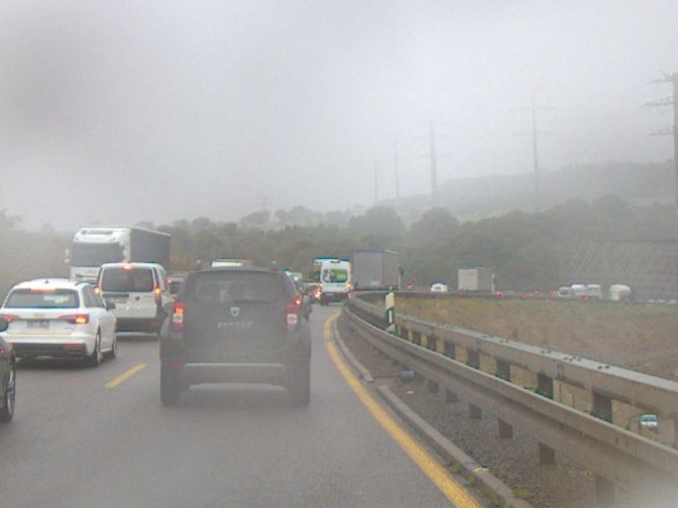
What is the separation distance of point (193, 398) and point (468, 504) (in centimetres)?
955

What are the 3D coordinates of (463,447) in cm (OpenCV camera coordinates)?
(106, 157, 1398)

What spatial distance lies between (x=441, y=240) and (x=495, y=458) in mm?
11910

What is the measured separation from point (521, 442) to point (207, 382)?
5.40m

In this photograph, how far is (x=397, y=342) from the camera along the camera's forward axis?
80.6 feet

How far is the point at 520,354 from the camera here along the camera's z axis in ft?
44.2

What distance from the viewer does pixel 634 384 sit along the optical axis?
9697mm

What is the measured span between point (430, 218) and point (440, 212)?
21cm

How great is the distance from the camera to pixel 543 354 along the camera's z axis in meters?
12.7

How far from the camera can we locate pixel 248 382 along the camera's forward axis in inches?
755

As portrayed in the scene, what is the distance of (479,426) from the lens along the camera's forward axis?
15680mm

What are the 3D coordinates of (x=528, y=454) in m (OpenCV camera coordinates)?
(1.52, 1.53, 13.19)

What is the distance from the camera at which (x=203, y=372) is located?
18.7m

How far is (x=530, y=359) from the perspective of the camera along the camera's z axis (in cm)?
1302

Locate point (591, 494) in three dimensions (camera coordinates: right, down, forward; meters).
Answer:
(1.67, 1.52, 10.83)

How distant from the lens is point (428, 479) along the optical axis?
1244 cm
